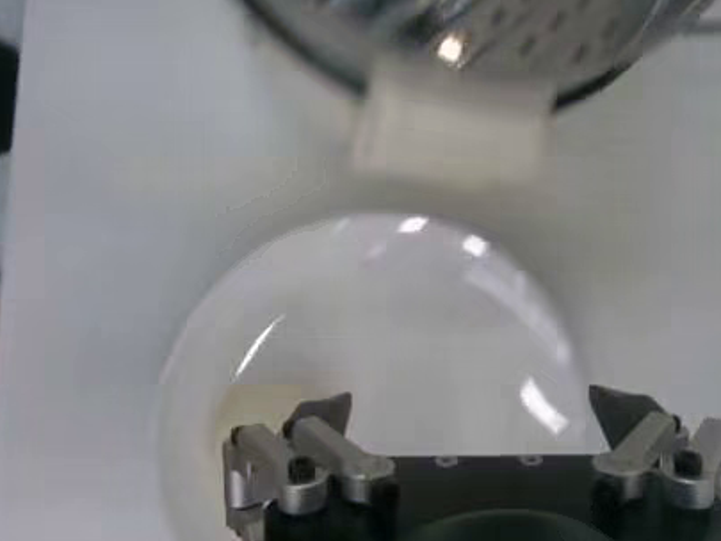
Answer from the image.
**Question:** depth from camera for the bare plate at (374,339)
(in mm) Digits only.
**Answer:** 448

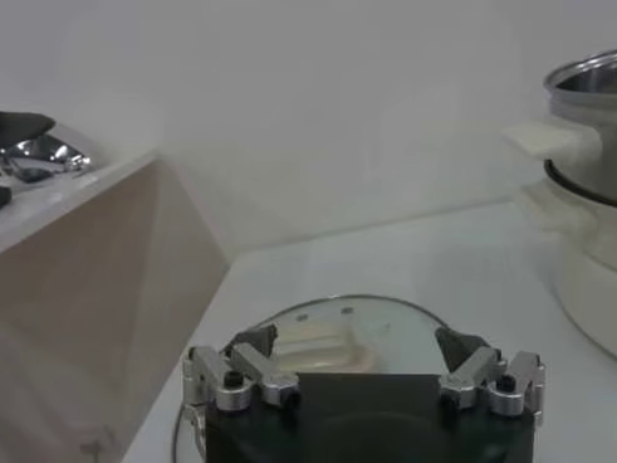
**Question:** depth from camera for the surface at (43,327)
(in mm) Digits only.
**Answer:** 861

